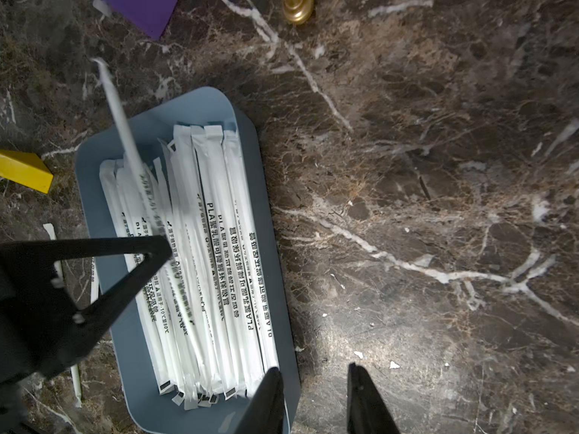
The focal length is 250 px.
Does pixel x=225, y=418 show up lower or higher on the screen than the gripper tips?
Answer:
Lower
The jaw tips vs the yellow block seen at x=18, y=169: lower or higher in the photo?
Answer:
Lower
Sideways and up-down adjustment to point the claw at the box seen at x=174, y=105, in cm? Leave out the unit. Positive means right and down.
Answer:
[-11.1, -8.1]
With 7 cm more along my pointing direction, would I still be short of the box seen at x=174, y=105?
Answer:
Yes
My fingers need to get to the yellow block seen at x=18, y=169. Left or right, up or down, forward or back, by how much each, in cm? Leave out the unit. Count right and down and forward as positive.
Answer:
[-36.1, -1.3, +24.1]
